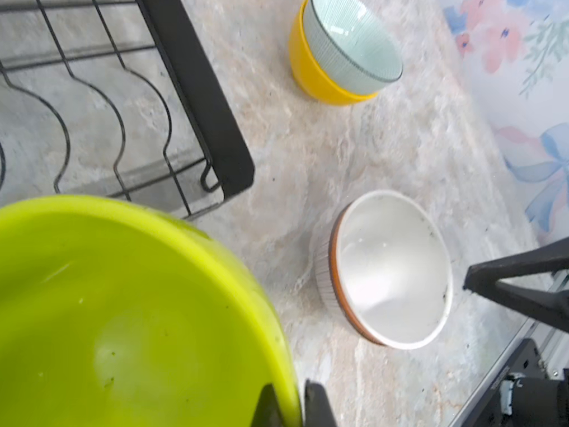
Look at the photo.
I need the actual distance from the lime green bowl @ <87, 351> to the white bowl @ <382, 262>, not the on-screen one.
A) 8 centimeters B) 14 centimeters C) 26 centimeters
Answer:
C) 26 centimeters
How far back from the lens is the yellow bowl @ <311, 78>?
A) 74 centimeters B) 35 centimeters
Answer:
B) 35 centimeters
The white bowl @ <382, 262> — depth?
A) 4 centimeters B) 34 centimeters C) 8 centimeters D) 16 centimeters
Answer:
B) 34 centimeters
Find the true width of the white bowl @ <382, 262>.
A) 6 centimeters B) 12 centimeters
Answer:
B) 12 centimeters
